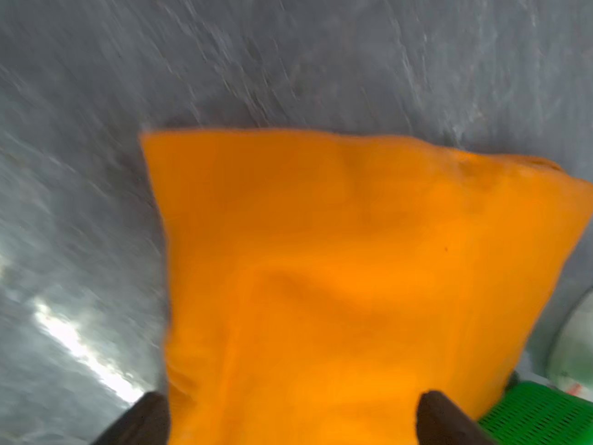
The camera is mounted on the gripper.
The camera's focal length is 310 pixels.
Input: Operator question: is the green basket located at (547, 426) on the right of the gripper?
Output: Yes
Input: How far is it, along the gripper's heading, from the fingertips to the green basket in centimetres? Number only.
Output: 11.9
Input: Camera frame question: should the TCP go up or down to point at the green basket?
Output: down
